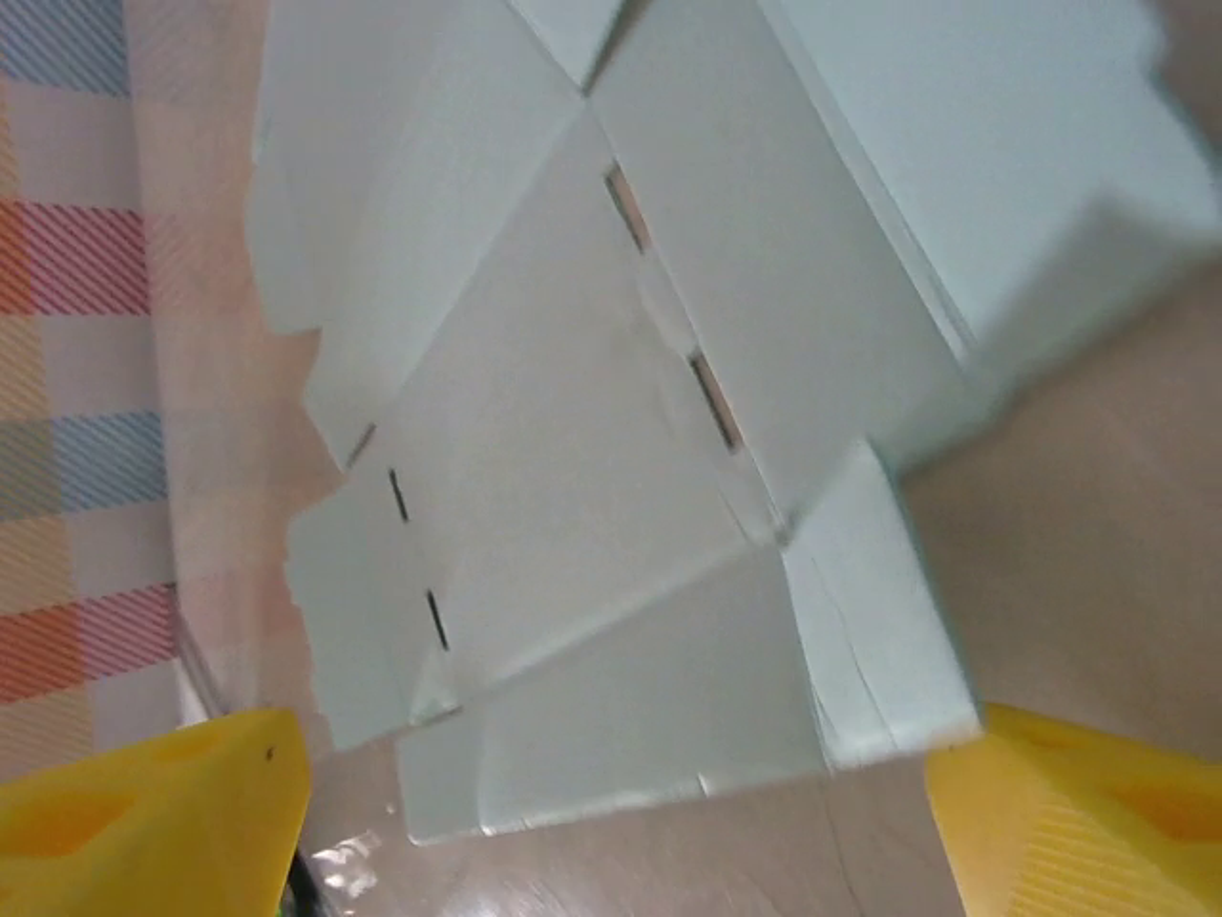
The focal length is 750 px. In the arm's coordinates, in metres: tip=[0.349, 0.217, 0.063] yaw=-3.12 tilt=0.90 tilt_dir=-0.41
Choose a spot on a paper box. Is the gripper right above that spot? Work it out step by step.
Paper box: pixel (646, 333)
Spot straight below the gripper: (822, 652)
Offset right in the image ≈ -0.047 m
Offset up in the image ≈ 0.053 m
Image right, in the arm's axes = (cos(yaw), sin(yaw)) = (cos(-3.12), sin(-3.12)) = (-1.000, -0.022)
Image up, in the arm's axes = (-sin(yaw), cos(yaw)) = (0.022, -1.000)
Move = offset right · image right + offset up · image up = -0.047 · (-1.000, -0.022) + 0.053 · (0.022, -1.000) = (0.048, -0.052) m
New position = tip + move = (0.349, 0.217) + (0.048, -0.052) = (0.397, 0.165) m
Length of the move = √(0.048² + (-0.052)²) = 0.071 m
Lined up (within 0.02 m)? 0.071 ≥ 0.02, so no
